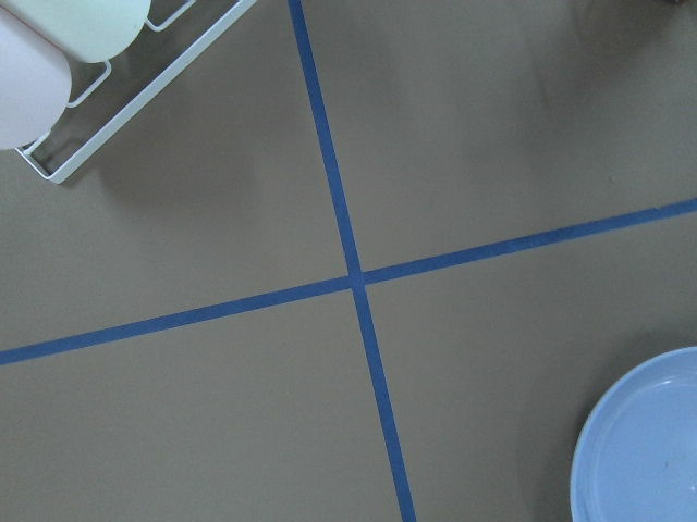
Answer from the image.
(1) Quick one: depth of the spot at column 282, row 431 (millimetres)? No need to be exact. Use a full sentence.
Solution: The range from the camera to the spot at column 282, row 431 is 368 mm.
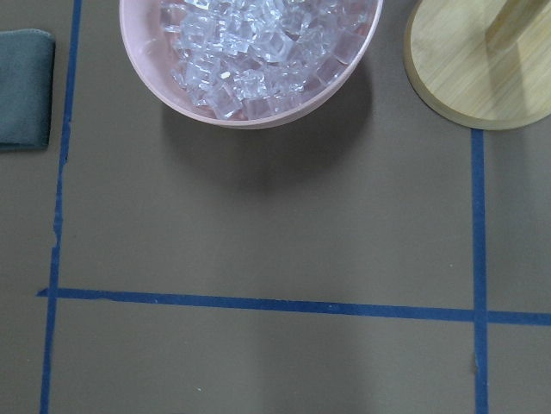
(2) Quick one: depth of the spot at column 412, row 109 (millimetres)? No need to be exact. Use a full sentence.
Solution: The range from the camera to the spot at column 412, row 109 is 357 mm.
